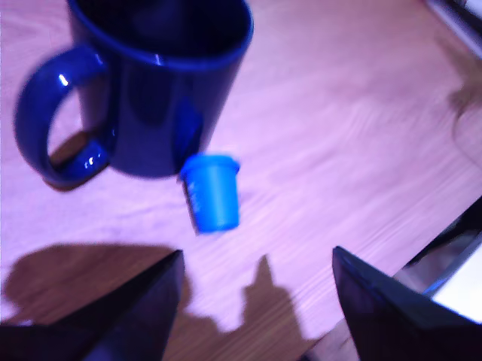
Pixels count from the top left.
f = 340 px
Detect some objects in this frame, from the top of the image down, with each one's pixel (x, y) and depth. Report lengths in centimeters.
dark blue mug: [154, 79]; 14.0 cm
blue plastic cup: [210, 182]; 19.0 cm

